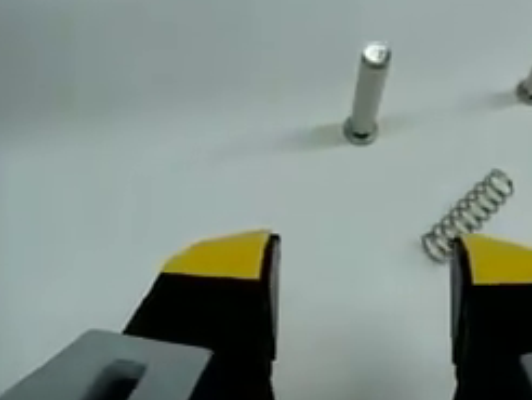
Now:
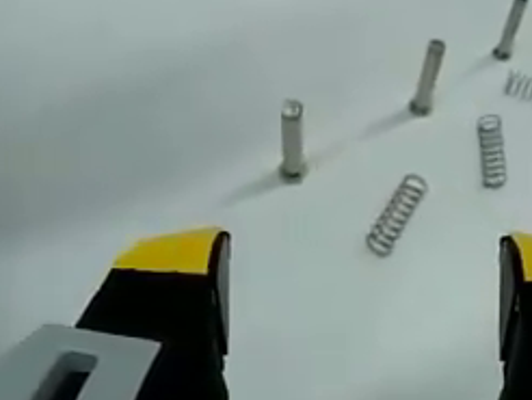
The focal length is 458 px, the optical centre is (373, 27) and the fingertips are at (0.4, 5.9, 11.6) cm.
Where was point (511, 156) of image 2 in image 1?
out of view
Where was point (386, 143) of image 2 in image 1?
[478, 125]
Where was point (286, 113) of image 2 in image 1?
[369, 58]
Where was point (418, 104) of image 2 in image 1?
[528, 89]
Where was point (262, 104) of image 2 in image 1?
[344, 44]
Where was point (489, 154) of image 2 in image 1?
out of view
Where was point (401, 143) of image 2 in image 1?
[495, 130]
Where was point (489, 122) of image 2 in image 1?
out of view
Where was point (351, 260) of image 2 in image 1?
[404, 257]
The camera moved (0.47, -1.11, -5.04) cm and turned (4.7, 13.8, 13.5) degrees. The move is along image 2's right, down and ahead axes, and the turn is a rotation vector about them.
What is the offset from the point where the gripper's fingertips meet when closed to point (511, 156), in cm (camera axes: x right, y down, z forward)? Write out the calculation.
In image 1: out of view, so can't triangulate
Depth by eye ≈ 29.2 cm
Right of the camera ≈ 9.4 cm
Down from the camera ≈ 8.7 cm
From the fingertips = (right, down, depth) - fingertips = (9.4, 8.7, 29.2) - (0.4, 5.9, 11.6) = (9.0, 2.8, 17.6) cm
Between the fingers? no
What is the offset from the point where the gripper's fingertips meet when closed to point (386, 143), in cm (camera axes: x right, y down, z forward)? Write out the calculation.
In image 1: (478, 125)
Lens distortion: small
With the camera's turn undone = (478, 125) rotated by (-4.7, -13.8, -13.5) degrees = (392, 147)
Disparity in x = 392 - 386 = 6 px, too small to triangulate
Depth by eye ≈ 29.2 cm
Right of the camera ≈ 0.8 cm
Down from the camera ≈ 7.6 cm
From the fingertips = (right, down, depth) - fingertips = (0.8, 7.6, 29.2) - (0.4, 5.9, 11.6) = (0.4, 1.7, 17.6) cm
Between the fingers? no
